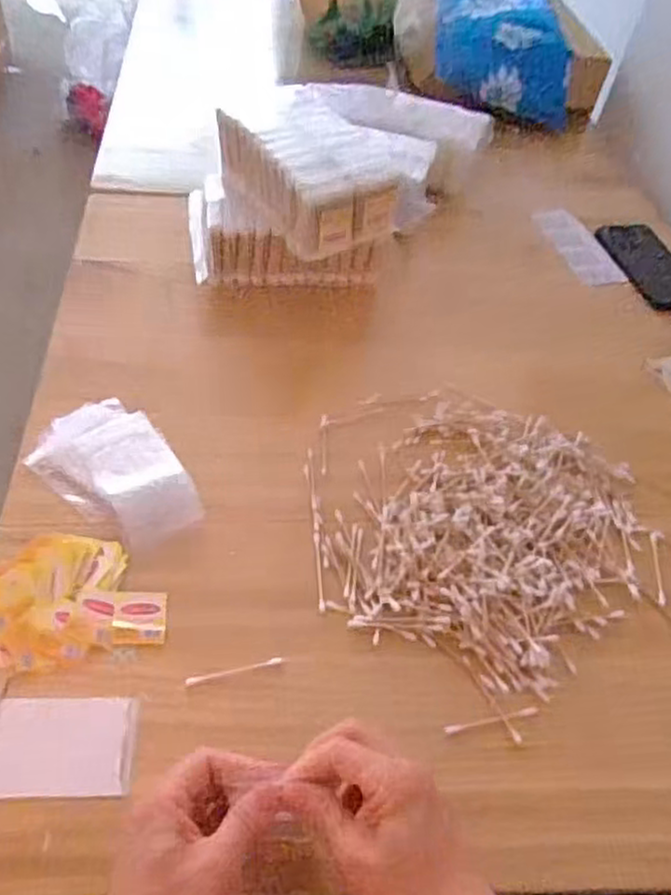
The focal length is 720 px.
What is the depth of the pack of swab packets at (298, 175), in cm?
72.8
